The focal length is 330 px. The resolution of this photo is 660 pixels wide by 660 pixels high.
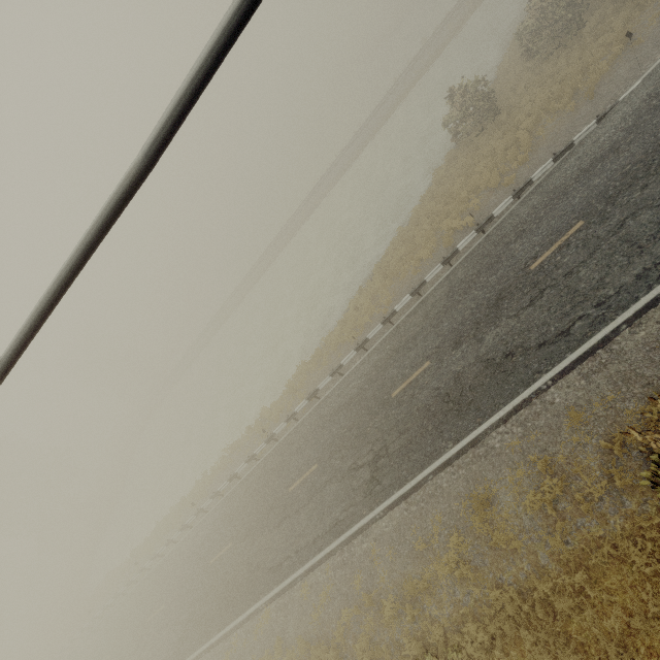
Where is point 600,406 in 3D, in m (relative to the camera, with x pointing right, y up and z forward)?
(7.29, -2.07, 8.88)

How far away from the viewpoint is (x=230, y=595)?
16.2m

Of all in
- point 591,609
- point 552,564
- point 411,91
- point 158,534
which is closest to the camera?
point 591,609

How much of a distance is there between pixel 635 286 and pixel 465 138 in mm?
15900

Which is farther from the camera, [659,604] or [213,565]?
[213,565]

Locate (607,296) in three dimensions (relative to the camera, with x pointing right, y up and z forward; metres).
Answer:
(8.36, 1.01, 9.92)

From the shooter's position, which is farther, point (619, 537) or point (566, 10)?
point (566, 10)

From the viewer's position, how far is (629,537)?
7398 millimetres

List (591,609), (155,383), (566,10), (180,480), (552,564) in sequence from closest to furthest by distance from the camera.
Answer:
(591,609)
(552,564)
(566,10)
(180,480)
(155,383)

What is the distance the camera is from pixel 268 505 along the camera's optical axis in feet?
57.0

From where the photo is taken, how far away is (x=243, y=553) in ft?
55.7

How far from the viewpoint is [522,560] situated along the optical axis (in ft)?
28.1

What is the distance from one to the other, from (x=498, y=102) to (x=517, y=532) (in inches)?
897

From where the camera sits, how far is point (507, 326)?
11914 millimetres

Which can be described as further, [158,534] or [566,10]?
[158,534]

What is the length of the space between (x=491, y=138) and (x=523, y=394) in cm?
1613

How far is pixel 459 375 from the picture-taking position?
12.4 metres
